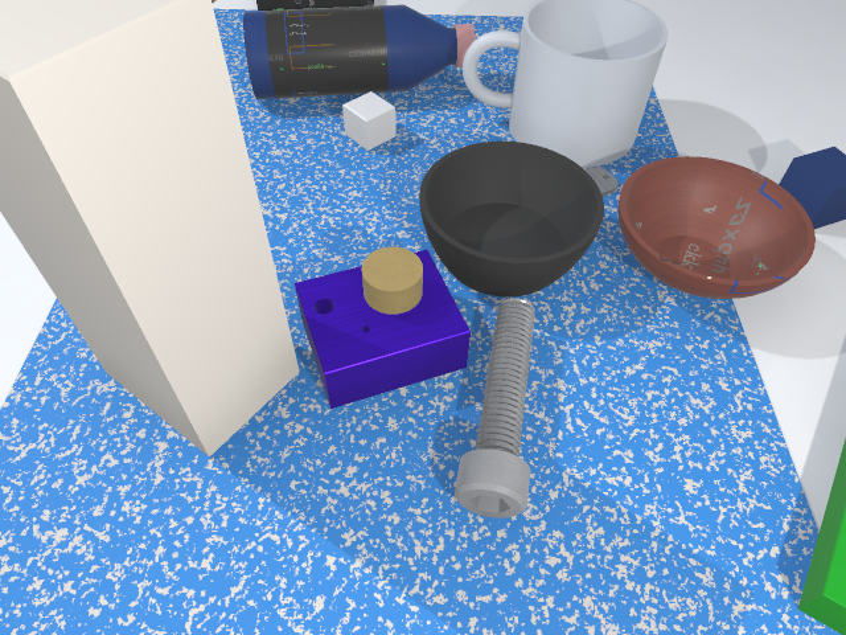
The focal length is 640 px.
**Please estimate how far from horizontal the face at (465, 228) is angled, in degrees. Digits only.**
0

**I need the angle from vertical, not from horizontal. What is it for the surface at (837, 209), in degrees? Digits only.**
0

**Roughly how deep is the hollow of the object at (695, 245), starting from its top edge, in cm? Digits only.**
4

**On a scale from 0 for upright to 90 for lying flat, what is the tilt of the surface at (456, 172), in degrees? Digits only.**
12

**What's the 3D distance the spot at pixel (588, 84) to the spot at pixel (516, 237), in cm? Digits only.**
11

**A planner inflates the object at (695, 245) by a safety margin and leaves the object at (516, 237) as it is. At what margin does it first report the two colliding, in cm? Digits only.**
1

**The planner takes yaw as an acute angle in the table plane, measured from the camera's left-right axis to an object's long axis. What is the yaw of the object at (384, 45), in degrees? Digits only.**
7

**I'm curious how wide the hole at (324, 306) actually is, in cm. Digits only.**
1

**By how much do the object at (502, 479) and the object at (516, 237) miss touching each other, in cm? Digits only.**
1

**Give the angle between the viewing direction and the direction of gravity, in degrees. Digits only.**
39

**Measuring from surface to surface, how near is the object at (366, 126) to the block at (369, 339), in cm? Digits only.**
13

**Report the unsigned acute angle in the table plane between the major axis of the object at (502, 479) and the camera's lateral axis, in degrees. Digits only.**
79

